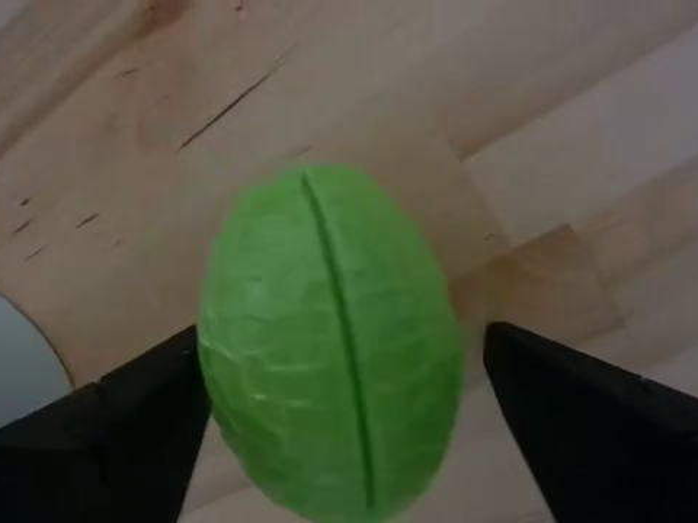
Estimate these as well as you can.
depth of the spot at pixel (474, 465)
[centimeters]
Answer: Relative to the camera, the spot at pixel (474, 465) sits at a depth of 11.9 cm.
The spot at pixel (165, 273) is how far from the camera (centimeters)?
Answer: The z-distance from the camera to the spot at pixel (165, 273) is 12.0 cm.
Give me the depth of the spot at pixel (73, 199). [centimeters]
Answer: Measured from the camera, the spot at pixel (73, 199) is 11.9 cm away.
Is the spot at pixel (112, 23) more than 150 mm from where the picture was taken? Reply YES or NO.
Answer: NO
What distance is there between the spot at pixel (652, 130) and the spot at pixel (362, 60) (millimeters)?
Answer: The distance separating the spot at pixel (652, 130) and the spot at pixel (362, 60) is roughly 61 mm.
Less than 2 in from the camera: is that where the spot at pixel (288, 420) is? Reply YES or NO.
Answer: NO
